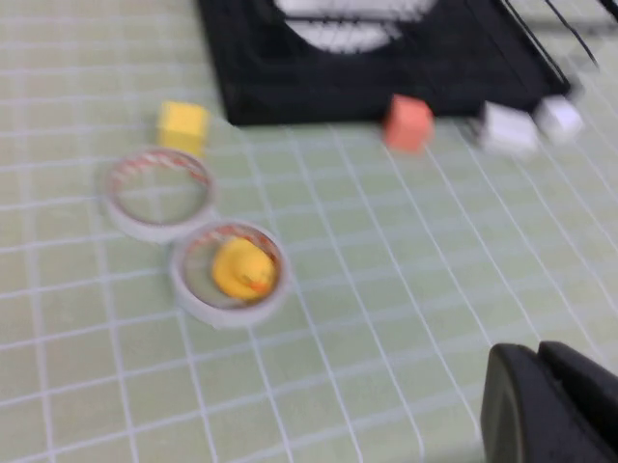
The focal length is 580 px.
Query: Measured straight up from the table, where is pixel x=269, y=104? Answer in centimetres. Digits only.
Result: 2.7
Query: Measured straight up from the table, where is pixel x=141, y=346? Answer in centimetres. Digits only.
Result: 0.0
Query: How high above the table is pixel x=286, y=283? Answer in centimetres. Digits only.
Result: 1.7
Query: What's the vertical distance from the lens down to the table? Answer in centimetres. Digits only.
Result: 40.1
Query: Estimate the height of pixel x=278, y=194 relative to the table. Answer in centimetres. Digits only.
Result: 0.0
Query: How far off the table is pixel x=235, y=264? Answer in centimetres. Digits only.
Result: 2.8
